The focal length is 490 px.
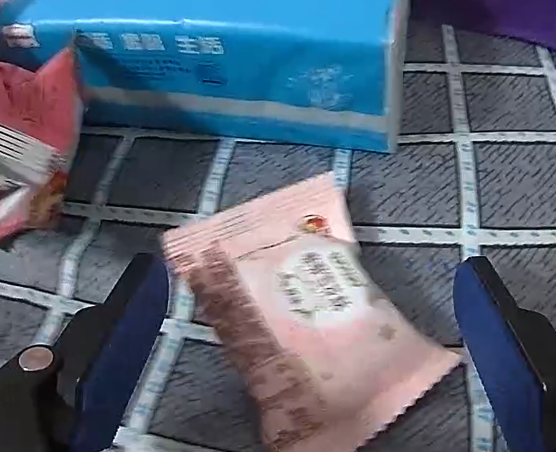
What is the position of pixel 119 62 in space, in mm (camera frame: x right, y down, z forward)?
(-57, -56, 159)

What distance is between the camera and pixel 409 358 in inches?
4.84

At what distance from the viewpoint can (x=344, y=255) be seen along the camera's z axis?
5.50 inches

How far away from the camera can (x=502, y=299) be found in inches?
3.59

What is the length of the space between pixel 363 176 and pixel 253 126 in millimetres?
43

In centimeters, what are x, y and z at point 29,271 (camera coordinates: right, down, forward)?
(-9.2, 2.0, 16.5)

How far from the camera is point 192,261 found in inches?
6.04

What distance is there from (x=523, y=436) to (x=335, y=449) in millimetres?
57

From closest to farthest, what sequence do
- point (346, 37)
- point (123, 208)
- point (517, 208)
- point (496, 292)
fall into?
point (496, 292)
point (346, 37)
point (517, 208)
point (123, 208)

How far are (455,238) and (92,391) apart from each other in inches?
4.64

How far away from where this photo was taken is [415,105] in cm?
18.1

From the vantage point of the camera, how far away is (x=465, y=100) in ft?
0.585

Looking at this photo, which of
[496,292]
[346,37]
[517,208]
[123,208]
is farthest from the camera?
[123,208]

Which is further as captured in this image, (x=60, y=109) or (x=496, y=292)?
(x=60, y=109)

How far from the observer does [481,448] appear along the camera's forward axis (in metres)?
0.111

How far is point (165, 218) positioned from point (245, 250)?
3.8cm

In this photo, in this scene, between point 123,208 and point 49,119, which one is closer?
point 49,119

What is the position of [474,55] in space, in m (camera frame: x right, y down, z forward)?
(0.085, -0.072, 0.190)

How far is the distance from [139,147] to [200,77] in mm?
49

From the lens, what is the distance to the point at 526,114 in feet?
0.556

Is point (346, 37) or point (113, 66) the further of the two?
point (113, 66)

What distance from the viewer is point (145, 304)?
0.101 meters

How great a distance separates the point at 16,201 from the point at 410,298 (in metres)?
0.124
